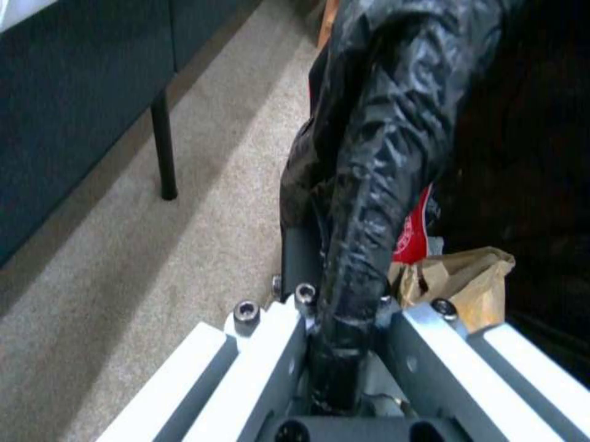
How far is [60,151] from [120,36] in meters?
0.096

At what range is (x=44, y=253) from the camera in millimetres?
440

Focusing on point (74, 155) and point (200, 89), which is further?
point (200, 89)

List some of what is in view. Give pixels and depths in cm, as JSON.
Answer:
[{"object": "brown paper bag", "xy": [467, 276], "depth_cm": 22.5}]

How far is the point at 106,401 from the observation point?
1.204 feet

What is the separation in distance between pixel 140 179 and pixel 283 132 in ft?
1.015

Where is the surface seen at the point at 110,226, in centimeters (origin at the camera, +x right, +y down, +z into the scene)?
(-29.8, 0.9, 48.3)

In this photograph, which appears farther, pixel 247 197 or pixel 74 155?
pixel 247 197

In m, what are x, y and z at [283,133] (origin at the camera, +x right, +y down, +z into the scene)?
(-0.025, -0.148, 0.687)

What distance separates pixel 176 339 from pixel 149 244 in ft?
0.439

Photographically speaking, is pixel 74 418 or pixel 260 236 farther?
pixel 260 236

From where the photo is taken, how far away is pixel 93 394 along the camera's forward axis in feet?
1.209

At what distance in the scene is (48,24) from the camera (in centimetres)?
20.9

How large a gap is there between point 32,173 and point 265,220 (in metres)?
0.357

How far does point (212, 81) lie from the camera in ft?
2.388

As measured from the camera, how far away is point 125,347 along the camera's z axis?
1.317 ft

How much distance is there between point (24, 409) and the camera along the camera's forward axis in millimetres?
347

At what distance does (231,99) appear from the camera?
707 mm
